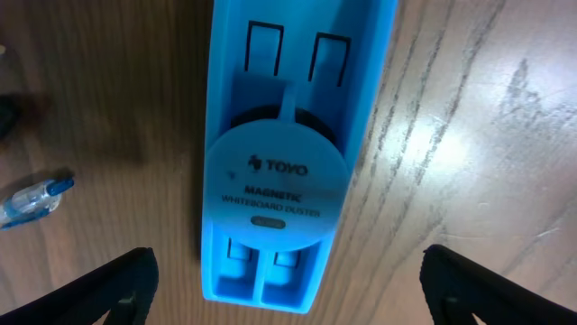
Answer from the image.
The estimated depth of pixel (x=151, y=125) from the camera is 12.2 centimetres.
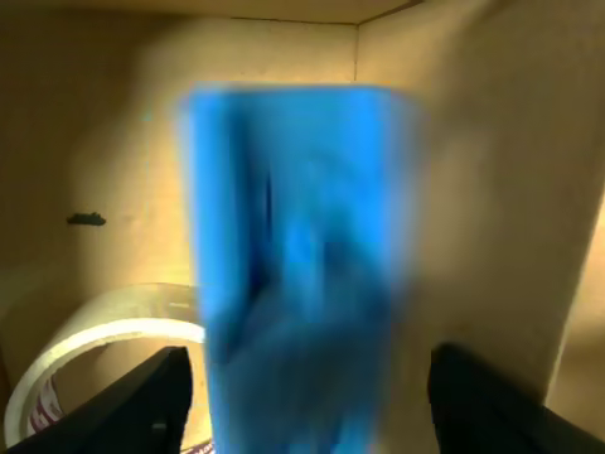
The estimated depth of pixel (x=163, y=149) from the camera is 13.8 centimetres.
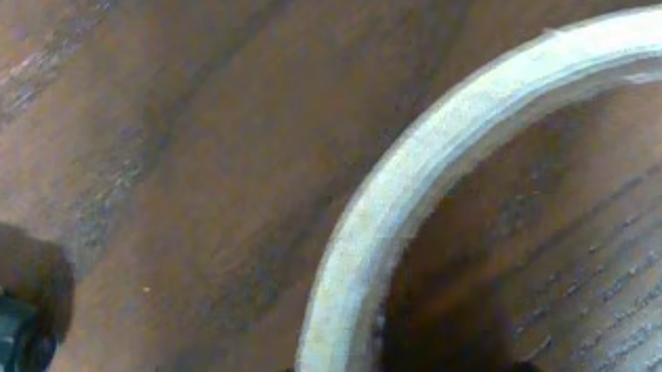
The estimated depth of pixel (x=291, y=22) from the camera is 9.8 centimetres.
